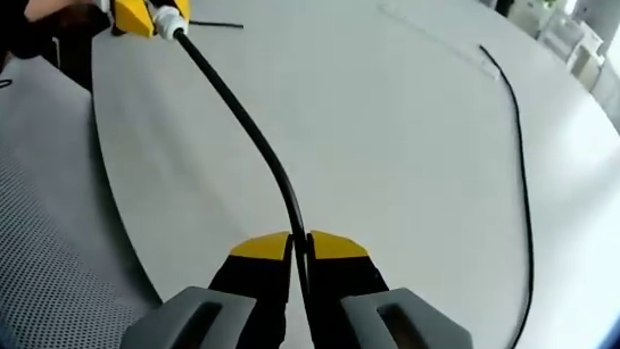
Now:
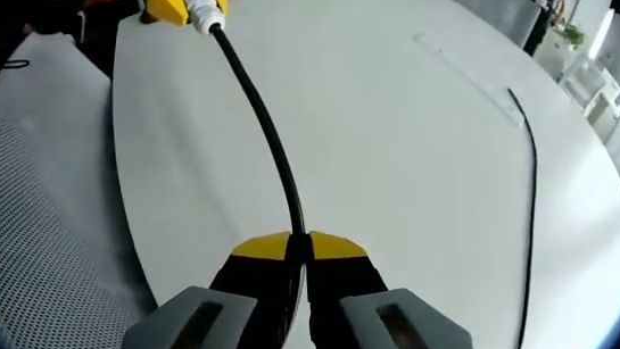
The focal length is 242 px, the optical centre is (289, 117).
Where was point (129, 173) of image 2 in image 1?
[119, 180]
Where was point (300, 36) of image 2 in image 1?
[269, 25]
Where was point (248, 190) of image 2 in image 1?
[235, 176]
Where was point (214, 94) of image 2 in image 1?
[191, 92]
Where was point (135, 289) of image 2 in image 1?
[142, 293]
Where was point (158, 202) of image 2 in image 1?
[151, 203]
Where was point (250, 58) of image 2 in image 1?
[222, 52]
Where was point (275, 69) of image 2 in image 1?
[248, 59]
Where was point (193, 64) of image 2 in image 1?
[168, 66]
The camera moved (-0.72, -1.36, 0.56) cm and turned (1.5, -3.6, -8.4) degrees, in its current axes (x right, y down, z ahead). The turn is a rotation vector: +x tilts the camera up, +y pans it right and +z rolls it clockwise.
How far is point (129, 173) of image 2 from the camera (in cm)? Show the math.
Match in image 1: (119, 180)
Lens distortion: too large to triangulate
Depth by eye ≈ 22.1 cm
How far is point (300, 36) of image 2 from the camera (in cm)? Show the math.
Match in image 1: (269, 25)
Lens distortion: small
Corrected for the turn = (269, 25) rotated by (-1.5, 3.6, 8.4) degrees = (297, 31)
Shift in y = 31 - 36 = -5 px, too small to triangulate
Depth by eye ≈ 41.4 cm
